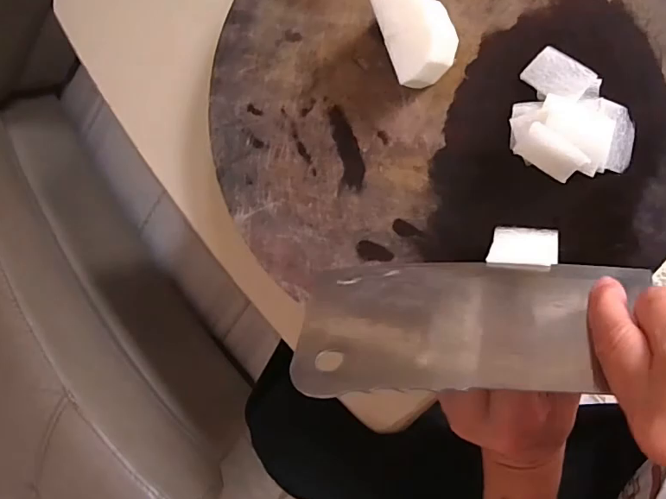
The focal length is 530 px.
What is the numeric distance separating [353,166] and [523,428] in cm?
17.0

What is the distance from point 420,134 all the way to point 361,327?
0.112 meters

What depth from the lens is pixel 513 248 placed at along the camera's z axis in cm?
25.4

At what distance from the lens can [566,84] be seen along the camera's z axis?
0.774 ft

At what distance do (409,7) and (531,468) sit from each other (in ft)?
0.870

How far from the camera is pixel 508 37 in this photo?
254mm

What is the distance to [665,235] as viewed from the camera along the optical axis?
228 millimetres

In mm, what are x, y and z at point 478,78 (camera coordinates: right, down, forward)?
(72, -92, 264)

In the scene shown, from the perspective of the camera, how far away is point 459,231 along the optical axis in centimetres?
27.9

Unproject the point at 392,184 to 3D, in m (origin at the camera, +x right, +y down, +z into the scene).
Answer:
(0.032, -0.036, 0.294)

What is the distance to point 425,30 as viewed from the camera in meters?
0.242

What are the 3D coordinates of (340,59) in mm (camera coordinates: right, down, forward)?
(-1, -110, 299)

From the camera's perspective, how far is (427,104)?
0.278 metres

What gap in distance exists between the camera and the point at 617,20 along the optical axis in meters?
0.225

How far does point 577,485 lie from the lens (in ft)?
1.173
